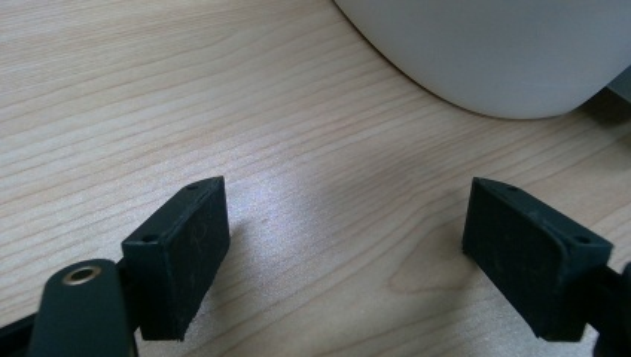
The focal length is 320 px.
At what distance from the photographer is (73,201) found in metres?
0.11

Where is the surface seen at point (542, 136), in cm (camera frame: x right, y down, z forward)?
(9.1, -1.7, 12.8)

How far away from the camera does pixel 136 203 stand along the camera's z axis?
110 millimetres

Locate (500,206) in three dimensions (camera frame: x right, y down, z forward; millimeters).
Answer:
(43, 6, 75)

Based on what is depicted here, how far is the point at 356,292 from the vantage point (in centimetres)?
9.7

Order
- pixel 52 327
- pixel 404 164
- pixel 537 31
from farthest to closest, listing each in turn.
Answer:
pixel 404 164
pixel 537 31
pixel 52 327

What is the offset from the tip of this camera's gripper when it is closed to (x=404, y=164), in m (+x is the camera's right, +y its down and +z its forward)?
(0.023, -0.013, 0.007)

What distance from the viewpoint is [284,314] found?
3.71 inches

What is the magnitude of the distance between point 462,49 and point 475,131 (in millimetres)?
34

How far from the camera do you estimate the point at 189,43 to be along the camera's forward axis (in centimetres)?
14.9

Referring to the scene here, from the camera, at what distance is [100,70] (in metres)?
0.14

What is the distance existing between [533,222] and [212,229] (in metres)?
0.07

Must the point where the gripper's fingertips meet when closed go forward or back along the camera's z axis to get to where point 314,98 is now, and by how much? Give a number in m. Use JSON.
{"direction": "forward", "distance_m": 0.021}

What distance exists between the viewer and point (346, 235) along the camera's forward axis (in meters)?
0.11

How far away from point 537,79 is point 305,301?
0.348ft

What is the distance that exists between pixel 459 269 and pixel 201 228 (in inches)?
3.08

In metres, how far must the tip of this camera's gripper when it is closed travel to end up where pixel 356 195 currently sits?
0.005

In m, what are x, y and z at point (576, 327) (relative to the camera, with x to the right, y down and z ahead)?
(0.050, 0.029, 0.062)

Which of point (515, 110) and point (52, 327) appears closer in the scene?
point (52, 327)

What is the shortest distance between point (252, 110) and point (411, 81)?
0.229 feet

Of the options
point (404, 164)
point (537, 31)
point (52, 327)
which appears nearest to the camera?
point (52, 327)

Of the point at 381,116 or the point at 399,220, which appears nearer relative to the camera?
the point at 399,220

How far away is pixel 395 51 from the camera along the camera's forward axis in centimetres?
13.6

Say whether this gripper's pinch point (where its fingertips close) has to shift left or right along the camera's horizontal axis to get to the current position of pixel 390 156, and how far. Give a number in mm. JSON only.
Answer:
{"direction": "right", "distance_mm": 19}

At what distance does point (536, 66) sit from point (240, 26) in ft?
0.41

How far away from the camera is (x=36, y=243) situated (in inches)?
4.03

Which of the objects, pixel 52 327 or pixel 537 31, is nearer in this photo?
pixel 52 327
